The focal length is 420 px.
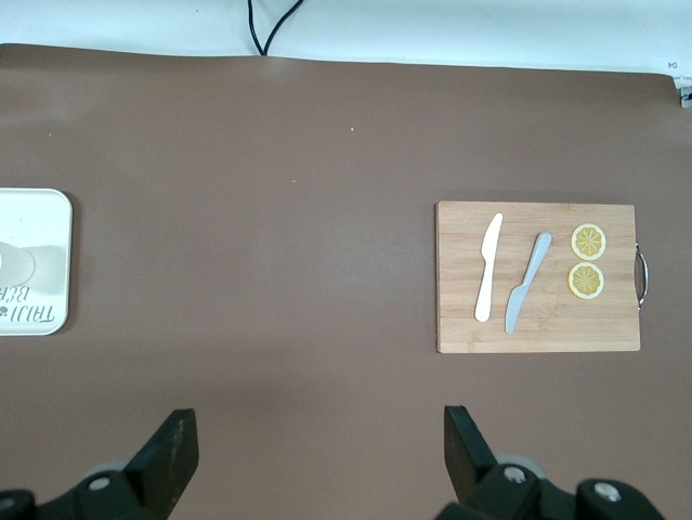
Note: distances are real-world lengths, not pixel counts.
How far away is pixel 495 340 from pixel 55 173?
0.731m

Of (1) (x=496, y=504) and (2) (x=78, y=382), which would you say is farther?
(2) (x=78, y=382)

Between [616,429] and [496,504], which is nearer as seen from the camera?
[496,504]

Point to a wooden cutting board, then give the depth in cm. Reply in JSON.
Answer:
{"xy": [537, 326], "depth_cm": 66.0}

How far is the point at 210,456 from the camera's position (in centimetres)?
62.5

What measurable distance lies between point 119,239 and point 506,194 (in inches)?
24.28

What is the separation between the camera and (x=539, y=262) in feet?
2.183

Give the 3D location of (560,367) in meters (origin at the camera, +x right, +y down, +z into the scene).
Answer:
(0.345, 0.173, 0.667)

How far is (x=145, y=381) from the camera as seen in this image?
62.8 centimetres

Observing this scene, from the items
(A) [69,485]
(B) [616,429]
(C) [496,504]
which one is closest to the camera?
(C) [496,504]

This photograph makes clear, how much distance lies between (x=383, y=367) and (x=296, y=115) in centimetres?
42.4

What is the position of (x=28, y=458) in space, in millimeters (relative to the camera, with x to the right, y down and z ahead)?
(-464, 291, 610)

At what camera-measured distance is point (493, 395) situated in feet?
2.155

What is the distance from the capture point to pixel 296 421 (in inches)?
25.08

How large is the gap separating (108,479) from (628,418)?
78.9 centimetres

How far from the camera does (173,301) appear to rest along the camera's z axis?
25.20 inches

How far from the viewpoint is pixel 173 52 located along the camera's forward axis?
0.675 meters

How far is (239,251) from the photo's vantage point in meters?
0.652
